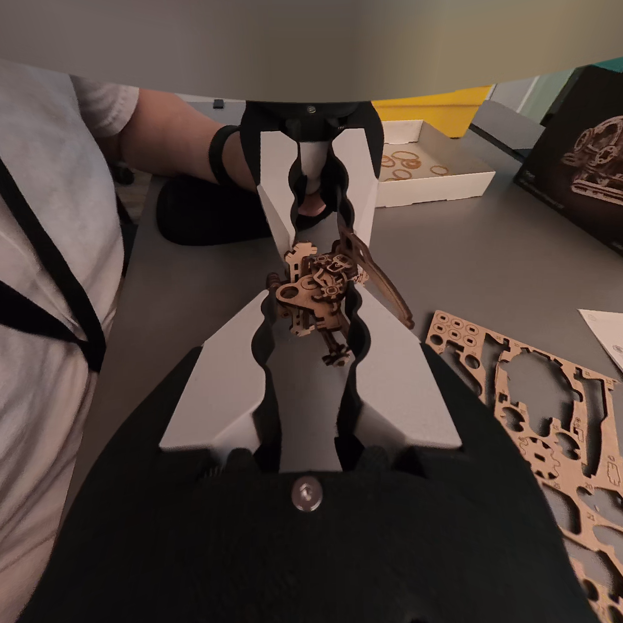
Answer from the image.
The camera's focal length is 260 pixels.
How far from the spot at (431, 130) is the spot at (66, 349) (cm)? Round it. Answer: 54 centimetres.
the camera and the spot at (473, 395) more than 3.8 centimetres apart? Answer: Yep.
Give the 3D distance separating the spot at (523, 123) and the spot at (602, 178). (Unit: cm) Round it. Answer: 38 centimetres.
